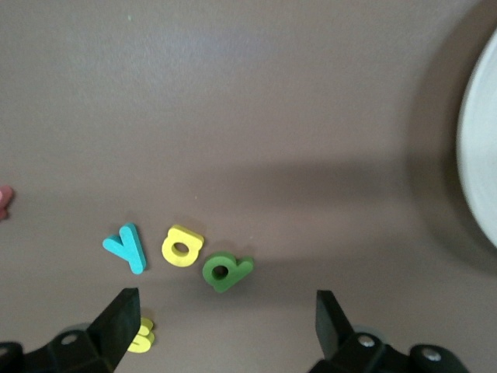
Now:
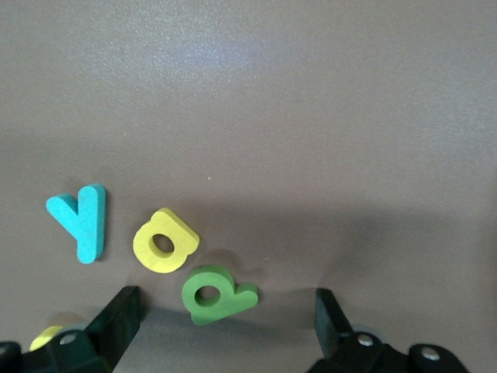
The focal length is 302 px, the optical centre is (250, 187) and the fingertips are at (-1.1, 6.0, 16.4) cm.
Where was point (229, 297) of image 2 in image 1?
[234, 269]
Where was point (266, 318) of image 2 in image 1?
[264, 276]
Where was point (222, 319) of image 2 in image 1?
[235, 284]
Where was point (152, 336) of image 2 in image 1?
[195, 307]
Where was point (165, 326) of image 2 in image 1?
[200, 298]
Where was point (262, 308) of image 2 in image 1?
[259, 270]
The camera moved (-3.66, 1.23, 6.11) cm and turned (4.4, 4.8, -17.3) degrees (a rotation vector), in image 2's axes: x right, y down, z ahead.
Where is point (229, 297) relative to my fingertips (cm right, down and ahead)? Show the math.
In image 1: (234, 269)
Lens distortion: small
Without the rotation = (234, 269) rotated by (-4.4, -4.8, 17.3) degrees = (180, 283)
Parallax in x = 180 - 229 = -49 px
Pixels from centre = 180 - 250 = -70 px
Depth = (focal length * move right - pixels from centre * move ahead) / parallax = (302 * (-3.66) - (-70) * 6.11) / (-49) = (-1105.32 - (-427.7)) / (-49) = -677.62 / (-49) = 13.8 cm
Right of the camera = (x - centre x) * depth / focal length = (229 - 250) * 13.8 / 302 = -1.0 cm
Down from the camera = (y - centre y) * depth / focal length = (297 - 187) * 13.8 / 302 = 5.0 cm
From the fingertips = (right, down, depth) - fingertips = (-1.0, 5.0, 13.8) - (-1.1, 6.0, 16.4) = (0.1, -1.0, -2.6) cm
Is that point where the fingertips would close? maybe
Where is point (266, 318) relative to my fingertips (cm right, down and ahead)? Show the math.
In image 1: (264, 276)
Lens distortion: small
Without the rotation = (264, 276) rotated by (-4.4, -4.8, 17.3) degrees = (208, 298)
Parallax in x = 208 - 266 = -58 px
Pixels from centre = 208 - 250 = -42 px
Depth = (focal length * move right - pixels from centre * move ahead) / parallax = (302 * (-3.66) - (-42) * 6.11) / (-58) = (-1105.32 - (-256.62)) / (-58) = -848.7 / (-58) = 14.6 cm
Right of the camera = (x - centre x) * depth / focal length = (266 - 250) * 14.6 / 302 = 0.8 cm
Down from the camera = (y - centre y) * depth / focal length = (318 - 187) * 14.6 / 302 = 6.3 cm
From the fingertips = (right, down, depth) - fingertips = (0.8, 6.3, 14.6) - (-1.1, 6.0, 16.4) = (1.9, 0.3, -1.8) cm
Is that point where the fingertips would close? yes
